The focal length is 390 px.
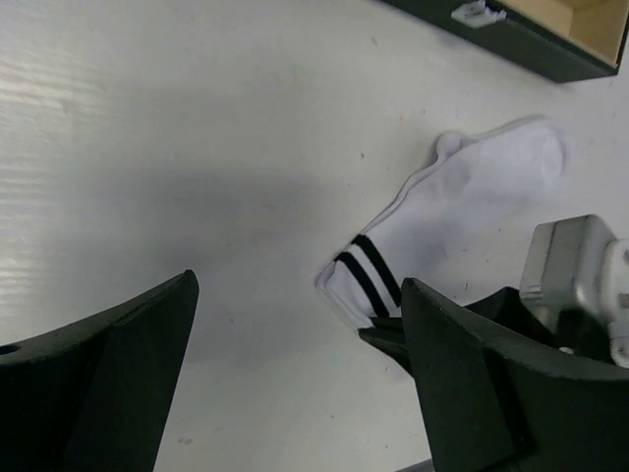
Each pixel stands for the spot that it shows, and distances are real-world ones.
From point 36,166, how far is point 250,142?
108 millimetres

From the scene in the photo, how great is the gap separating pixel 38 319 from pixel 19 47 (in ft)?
0.421

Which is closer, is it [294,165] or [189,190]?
[189,190]

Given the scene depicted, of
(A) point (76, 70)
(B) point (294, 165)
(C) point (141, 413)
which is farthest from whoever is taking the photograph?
(B) point (294, 165)

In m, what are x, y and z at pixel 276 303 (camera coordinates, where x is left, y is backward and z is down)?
(0.025, -0.261, 0.044)

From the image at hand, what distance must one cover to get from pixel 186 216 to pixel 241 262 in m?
0.045

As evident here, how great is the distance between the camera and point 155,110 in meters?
0.200

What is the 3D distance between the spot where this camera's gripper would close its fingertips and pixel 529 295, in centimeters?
9.2

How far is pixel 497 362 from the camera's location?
0.239 ft

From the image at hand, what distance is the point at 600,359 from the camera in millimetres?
143

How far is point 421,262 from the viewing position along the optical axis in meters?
0.319

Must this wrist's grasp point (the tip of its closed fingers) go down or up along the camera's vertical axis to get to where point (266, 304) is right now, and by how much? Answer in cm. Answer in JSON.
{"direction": "down", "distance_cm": 2.6}

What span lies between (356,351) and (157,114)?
22.0cm

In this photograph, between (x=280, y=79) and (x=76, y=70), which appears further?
(x=280, y=79)

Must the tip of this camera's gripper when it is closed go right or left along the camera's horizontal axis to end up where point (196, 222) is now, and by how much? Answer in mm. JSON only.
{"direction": "left", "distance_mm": 62}

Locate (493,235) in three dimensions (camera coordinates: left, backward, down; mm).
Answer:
(-170, -360, -3)

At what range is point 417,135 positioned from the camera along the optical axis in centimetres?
29.0

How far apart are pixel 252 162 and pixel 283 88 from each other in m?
0.048

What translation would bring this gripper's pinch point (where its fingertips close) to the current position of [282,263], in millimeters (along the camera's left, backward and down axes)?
(14, -107, -1)

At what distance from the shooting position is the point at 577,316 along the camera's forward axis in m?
0.137

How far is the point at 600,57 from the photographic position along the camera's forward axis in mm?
306

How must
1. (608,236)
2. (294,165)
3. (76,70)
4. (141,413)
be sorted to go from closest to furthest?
(141,413) → (608,236) → (76,70) → (294,165)

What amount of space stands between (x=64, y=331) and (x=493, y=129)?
342mm

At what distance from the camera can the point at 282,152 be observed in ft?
0.786

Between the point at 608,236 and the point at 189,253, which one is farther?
the point at 189,253

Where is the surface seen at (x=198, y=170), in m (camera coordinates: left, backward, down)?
(0.065, -0.217, -0.038)

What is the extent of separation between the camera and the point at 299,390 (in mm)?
286
